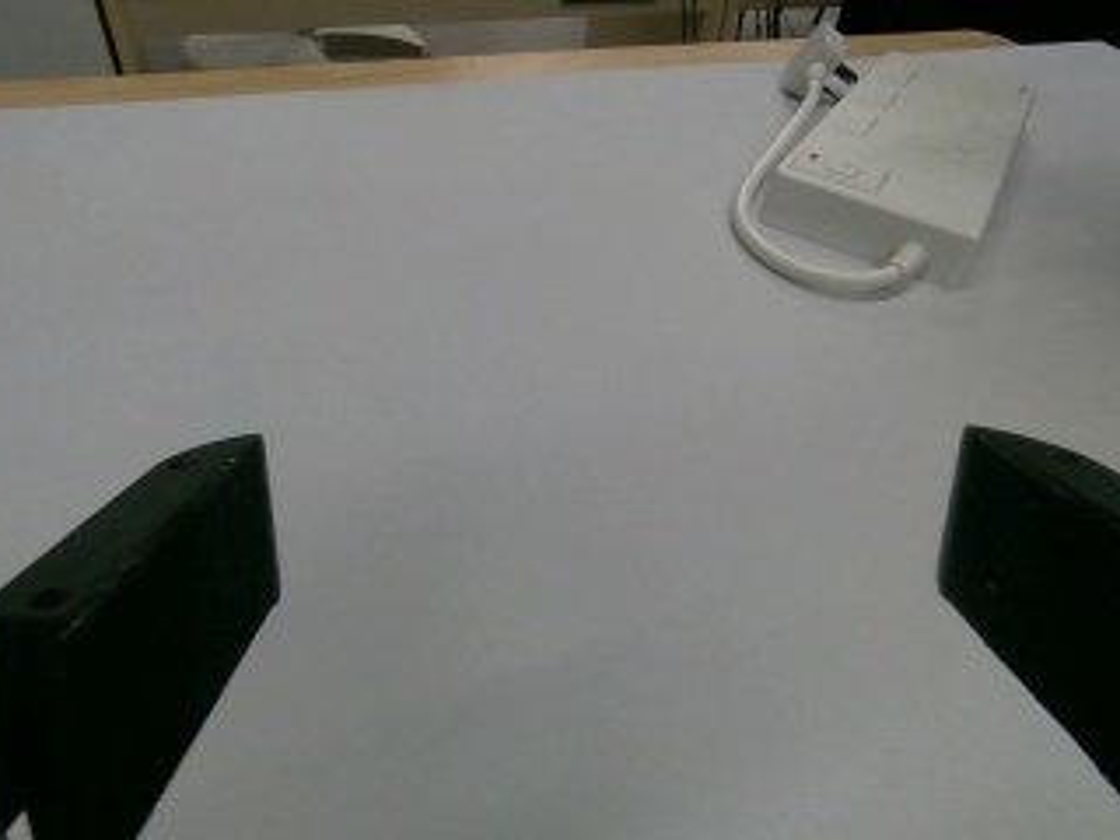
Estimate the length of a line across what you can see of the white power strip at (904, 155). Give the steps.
Real span ~ 8.3 cm
Endpoints: (817, 124), (998, 190)
Span in pixels = sqrt((998 - 817)**2 + (190 - 124)**2) = 193 px
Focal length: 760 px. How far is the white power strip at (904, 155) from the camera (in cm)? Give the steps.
Depth = focal length * real span / span in pixels = 760 * 8.3 / 193 = 32.7 cm
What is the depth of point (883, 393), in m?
0.260
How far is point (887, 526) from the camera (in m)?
0.217
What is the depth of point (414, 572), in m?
0.196
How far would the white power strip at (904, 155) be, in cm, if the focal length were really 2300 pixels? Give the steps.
Depth = focal length * real span / span in pixels = 2300 * 8.3 / 193 = 98.9 cm
